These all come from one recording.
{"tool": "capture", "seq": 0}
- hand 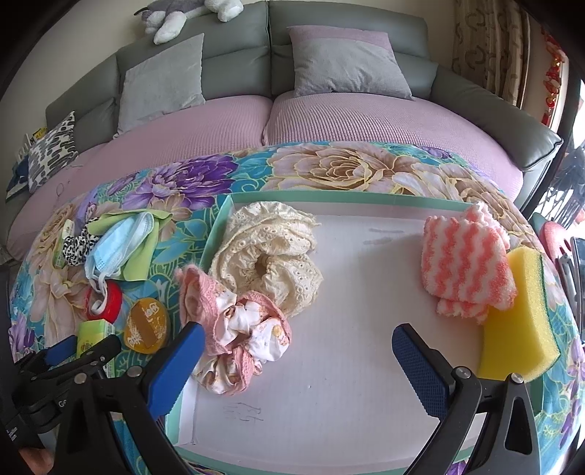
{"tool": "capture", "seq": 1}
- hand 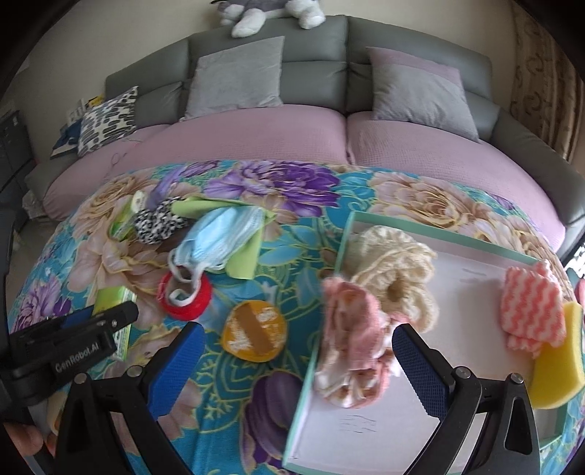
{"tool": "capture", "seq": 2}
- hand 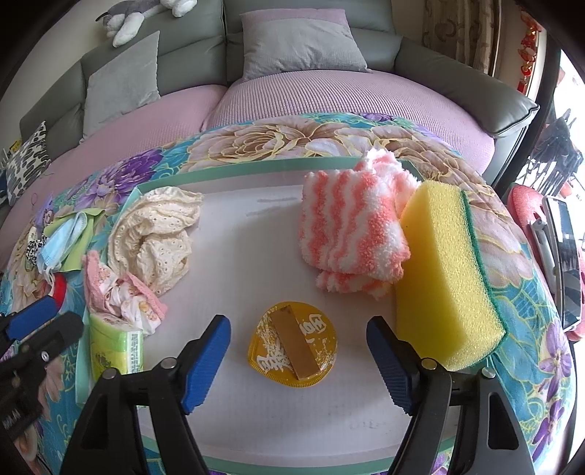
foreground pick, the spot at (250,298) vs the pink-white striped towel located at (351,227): pink-white striped towel located at (351,227)
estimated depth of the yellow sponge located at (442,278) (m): 0.08
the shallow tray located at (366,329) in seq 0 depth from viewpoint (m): 0.16
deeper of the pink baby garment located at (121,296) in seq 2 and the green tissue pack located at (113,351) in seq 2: pink baby garment
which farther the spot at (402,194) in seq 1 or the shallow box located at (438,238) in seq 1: spot at (402,194) in seq 1
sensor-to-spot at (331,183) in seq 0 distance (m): 0.27
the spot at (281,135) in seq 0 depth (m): 0.42
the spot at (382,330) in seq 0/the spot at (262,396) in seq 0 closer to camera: spot at (262,396) in seq 0
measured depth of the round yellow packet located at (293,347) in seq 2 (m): 0.12
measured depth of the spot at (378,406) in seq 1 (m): 0.13
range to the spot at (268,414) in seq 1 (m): 0.14
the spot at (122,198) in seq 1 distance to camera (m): 0.32
